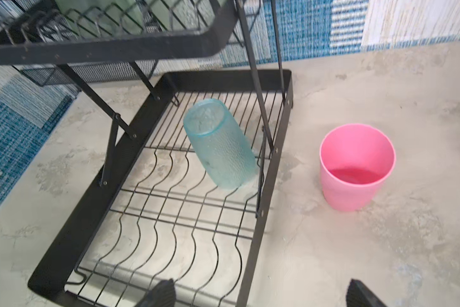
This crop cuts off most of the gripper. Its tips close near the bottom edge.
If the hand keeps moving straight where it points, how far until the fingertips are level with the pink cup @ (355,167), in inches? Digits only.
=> 8.8
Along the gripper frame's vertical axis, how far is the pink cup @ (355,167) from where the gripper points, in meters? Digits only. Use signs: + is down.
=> 0.046
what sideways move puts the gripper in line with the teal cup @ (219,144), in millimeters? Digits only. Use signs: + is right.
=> -47
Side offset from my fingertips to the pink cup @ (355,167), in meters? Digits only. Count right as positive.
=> 0.145
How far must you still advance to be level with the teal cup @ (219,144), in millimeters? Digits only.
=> 191
